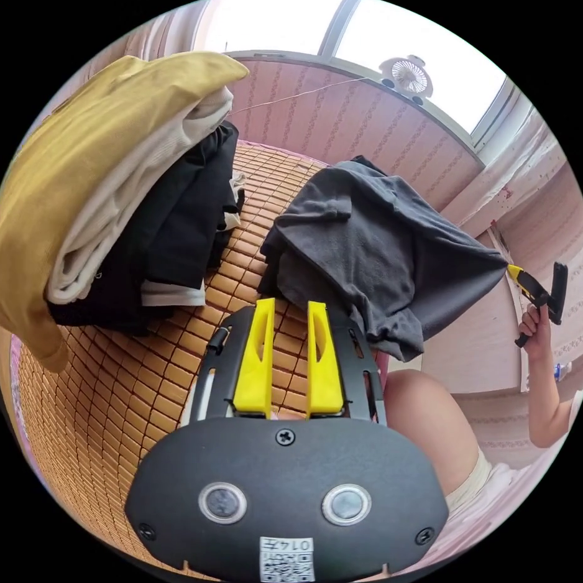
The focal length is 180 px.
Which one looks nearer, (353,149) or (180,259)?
(180,259)

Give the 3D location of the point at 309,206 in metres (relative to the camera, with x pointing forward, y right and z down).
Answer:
(0.251, 0.027, -0.131)

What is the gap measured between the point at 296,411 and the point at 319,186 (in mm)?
368

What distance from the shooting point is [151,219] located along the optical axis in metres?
0.154

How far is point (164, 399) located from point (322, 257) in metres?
0.332

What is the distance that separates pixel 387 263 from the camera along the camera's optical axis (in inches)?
10.31

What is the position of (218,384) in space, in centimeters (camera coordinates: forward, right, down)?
(6.5, -3.1, 3.9)

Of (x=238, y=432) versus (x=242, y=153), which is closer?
(x=238, y=432)

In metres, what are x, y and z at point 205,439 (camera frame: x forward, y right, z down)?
(0.040, -0.028, 0.047)

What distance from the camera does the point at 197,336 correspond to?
0.255 meters

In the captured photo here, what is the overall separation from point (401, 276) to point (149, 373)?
453 mm

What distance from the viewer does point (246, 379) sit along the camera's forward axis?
69mm

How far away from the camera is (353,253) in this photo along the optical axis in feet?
0.828

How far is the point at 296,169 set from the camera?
50.6 cm

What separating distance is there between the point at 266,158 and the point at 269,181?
0.518 feet

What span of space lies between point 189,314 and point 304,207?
0.253m

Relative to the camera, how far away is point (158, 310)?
23.5 centimetres

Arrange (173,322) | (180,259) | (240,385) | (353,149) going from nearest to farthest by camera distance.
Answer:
(240,385) → (180,259) → (173,322) → (353,149)

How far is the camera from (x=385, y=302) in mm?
263

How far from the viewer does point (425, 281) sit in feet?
0.880

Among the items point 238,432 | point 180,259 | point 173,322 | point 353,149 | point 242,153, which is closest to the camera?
point 238,432

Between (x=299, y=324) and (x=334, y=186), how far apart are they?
0.240 m

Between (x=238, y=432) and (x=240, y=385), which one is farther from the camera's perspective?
(x=240, y=385)
